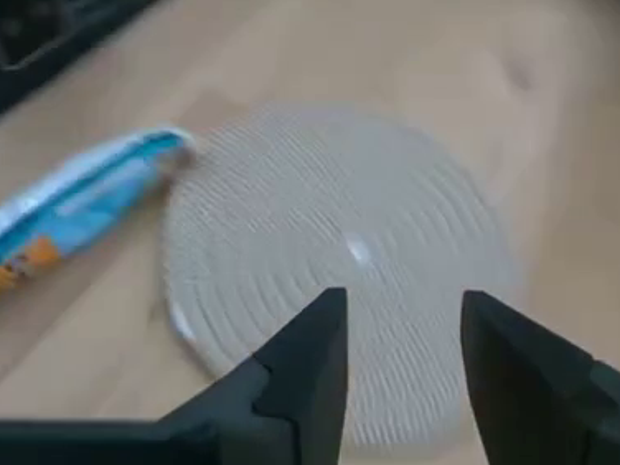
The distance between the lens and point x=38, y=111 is 28.9cm.
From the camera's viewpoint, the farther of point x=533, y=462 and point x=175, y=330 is point x=175, y=330.
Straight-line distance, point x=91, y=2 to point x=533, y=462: 34.1cm.
